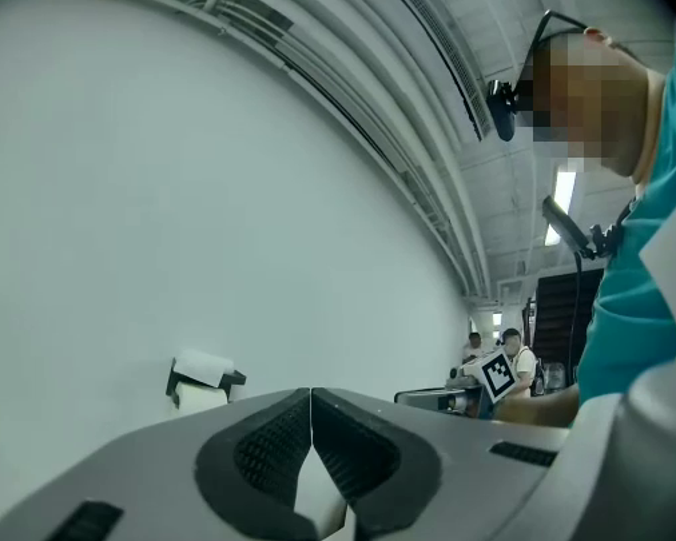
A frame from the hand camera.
The spot at pixel column 350, row 368 sits 83.7cm from the camera.
Between the spot at pixel column 140, row 325 and the spot at pixel column 262, row 227, the one more in the foreground is the spot at pixel column 140, row 325.
Relative to the camera, the spot at pixel column 402, row 151 sits at a depth of 139.3cm.
The z-distance from the camera to the spot at pixel column 290, row 247 is 72.2cm.
The camera sees the spot at pixel column 199, row 134 at a depth of 51.1cm.
The camera sees the spot at pixel column 373, row 369 at a depth of 96.7cm.
